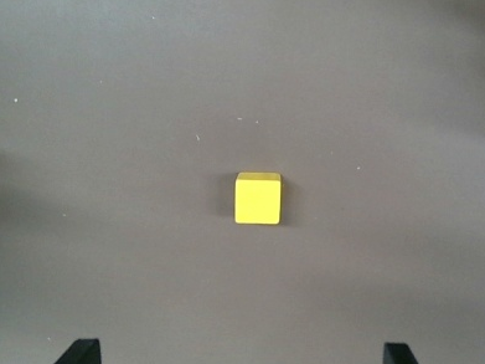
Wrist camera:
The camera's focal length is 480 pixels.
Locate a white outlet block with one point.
I can't find the white outlet block in this picture.
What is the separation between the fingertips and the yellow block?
roughly 36.8 centimetres
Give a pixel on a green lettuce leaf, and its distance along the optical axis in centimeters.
I can't answer that: there isn't a green lettuce leaf in the photo.
